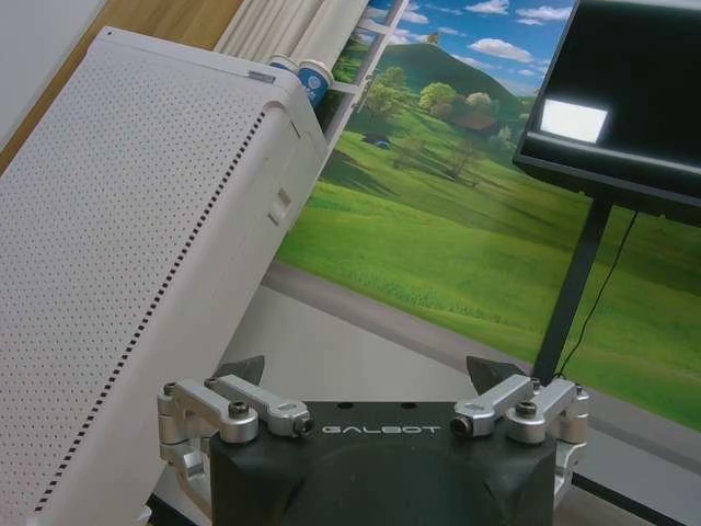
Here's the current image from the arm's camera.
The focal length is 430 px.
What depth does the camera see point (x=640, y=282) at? Approximately 103.2 cm.
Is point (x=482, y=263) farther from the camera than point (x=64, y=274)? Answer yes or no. Yes.
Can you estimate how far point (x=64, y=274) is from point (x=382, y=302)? Approximately 72.9 cm.
